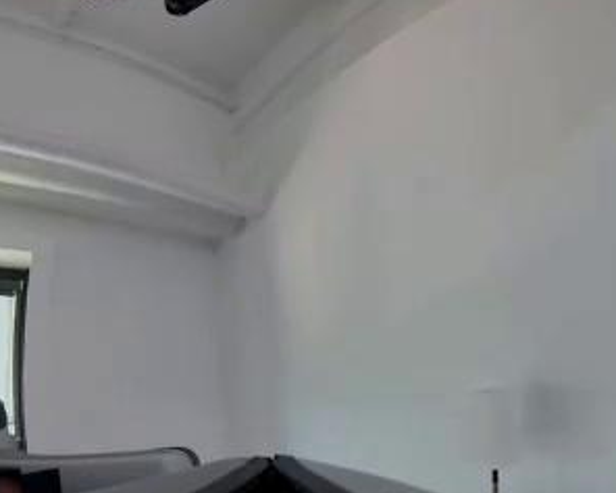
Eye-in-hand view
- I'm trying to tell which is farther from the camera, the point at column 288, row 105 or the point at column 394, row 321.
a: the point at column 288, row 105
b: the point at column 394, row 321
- a
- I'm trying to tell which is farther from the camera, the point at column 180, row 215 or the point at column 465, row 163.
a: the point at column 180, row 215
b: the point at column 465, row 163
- a
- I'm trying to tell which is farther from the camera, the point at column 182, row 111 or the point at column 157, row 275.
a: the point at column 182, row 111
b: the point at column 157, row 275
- a
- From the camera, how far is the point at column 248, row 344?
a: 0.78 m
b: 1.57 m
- b
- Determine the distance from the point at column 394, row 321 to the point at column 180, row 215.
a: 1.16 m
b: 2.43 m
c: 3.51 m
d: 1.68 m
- a
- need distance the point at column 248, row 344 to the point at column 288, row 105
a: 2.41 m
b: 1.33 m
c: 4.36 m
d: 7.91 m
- b
